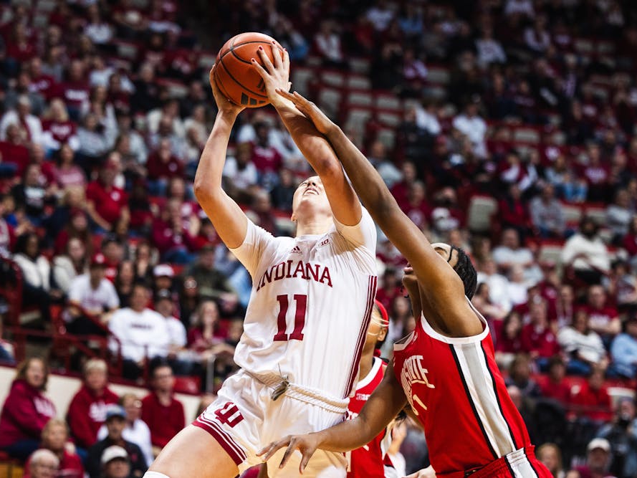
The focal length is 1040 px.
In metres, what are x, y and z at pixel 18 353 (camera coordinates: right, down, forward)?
(-2.90, 1.11, 10.04)

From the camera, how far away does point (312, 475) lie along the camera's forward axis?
4899 millimetres

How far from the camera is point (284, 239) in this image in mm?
5161

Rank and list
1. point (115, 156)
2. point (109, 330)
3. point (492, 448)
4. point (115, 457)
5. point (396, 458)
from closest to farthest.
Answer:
1. point (492, 448)
2. point (396, 458)
3. point (115, 457)
4. point (109, 330)
5. point (115, 156)

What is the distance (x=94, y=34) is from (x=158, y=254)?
5.59 m

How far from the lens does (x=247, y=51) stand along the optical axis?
15.9 ft

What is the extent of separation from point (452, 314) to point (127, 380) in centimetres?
685

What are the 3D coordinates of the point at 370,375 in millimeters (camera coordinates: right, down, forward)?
(292, 759, 5792)

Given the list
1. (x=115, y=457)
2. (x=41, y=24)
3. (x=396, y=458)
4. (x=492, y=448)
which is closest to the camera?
(x=492, y=448)

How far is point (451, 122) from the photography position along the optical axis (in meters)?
18.7

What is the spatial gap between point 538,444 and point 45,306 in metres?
5.17

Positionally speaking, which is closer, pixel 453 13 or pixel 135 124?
pixel 135 124

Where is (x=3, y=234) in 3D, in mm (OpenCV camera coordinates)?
(-3347, -46, 11049)

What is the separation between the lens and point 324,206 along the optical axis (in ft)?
16.8

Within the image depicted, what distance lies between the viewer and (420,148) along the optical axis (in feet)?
57.4

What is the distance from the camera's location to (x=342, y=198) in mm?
4632

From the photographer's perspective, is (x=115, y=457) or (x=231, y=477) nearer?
(x=231, y=477)

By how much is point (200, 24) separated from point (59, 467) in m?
12.6

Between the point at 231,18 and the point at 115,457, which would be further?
the point at 231,18

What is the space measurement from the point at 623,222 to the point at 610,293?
3.05 m

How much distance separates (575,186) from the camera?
1802cm

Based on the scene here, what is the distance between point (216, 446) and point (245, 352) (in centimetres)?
48

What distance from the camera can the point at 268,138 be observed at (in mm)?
15989
